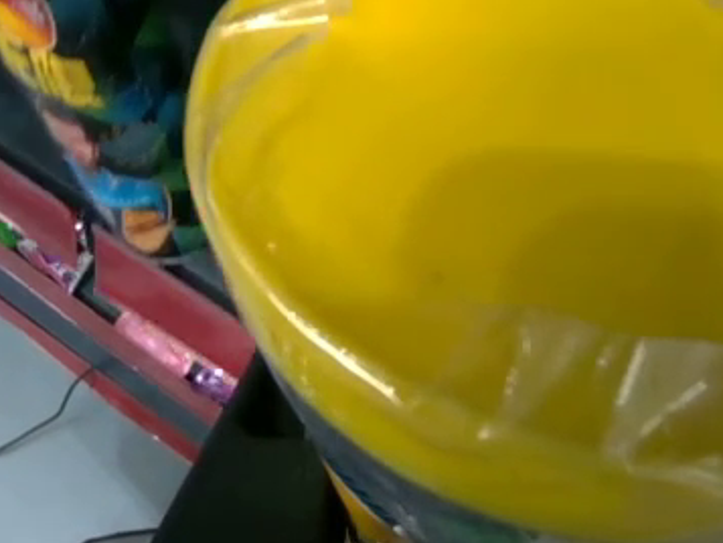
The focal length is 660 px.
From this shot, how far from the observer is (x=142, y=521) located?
3.899ft

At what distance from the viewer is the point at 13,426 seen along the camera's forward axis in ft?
4.20

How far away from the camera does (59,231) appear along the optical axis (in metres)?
0.39

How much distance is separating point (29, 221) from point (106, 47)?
209mm

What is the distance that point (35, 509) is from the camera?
47.77 inches

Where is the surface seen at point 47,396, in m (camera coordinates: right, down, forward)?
(-0.572, 0.230, 1.291)

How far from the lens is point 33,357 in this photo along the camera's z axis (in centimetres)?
132.1

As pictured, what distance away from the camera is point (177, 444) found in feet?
3.78

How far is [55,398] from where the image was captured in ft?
4.22

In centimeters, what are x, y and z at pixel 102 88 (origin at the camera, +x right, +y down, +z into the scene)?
(-8.9, -6.4, 24.2)

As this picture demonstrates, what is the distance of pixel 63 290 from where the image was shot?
844mm

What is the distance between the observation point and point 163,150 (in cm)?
27.6

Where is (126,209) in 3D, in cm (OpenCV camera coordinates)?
(-10.1, -2.7, 30.3)

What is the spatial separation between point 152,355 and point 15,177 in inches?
16.65
